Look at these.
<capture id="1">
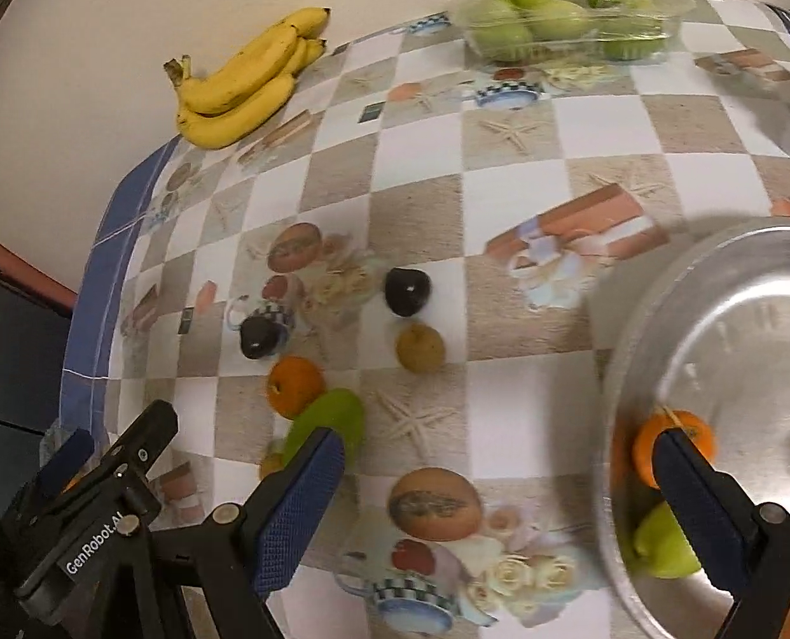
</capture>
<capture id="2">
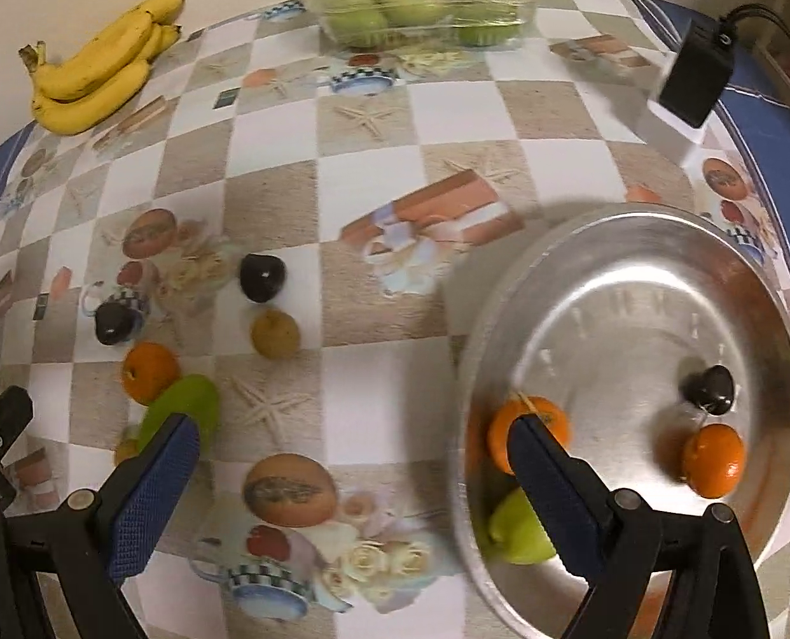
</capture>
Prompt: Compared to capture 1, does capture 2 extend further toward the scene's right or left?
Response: right

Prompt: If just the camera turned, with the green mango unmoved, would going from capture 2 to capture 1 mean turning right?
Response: no

